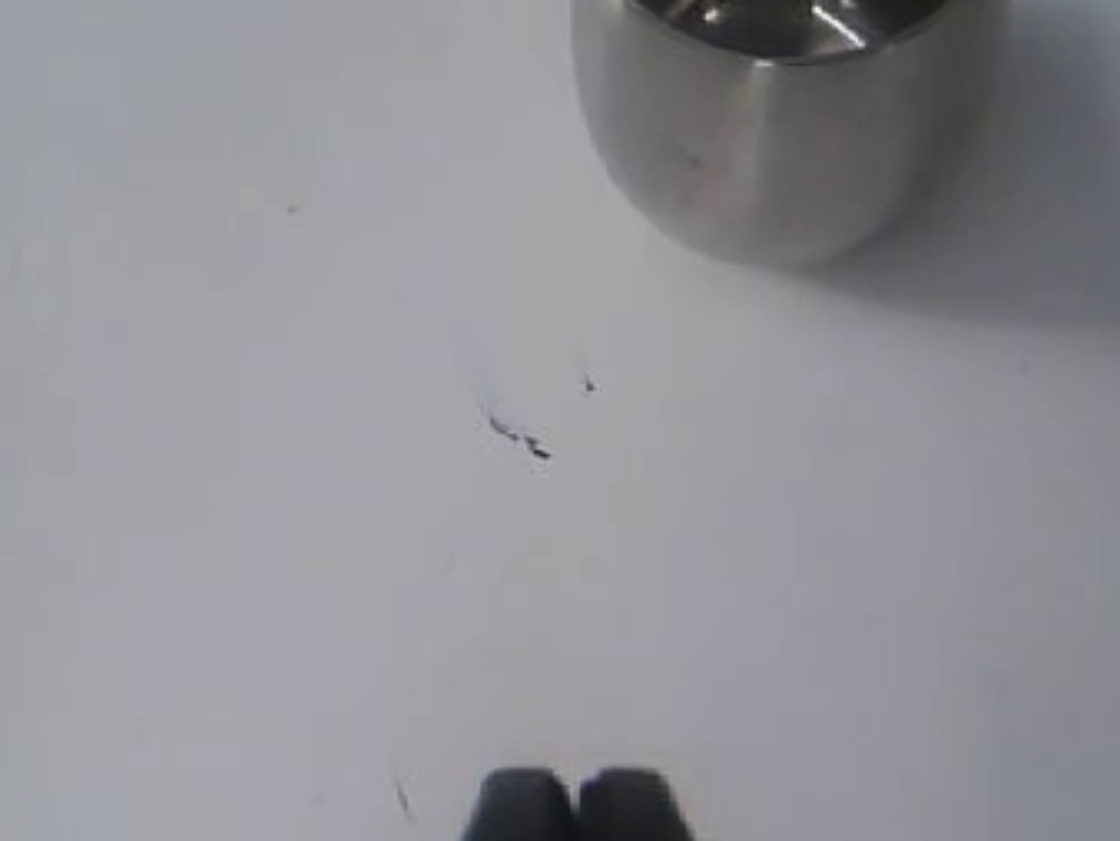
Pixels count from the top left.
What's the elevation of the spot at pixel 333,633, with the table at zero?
approx. 0.0 cm
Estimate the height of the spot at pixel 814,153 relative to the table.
approx. 5.4 cm
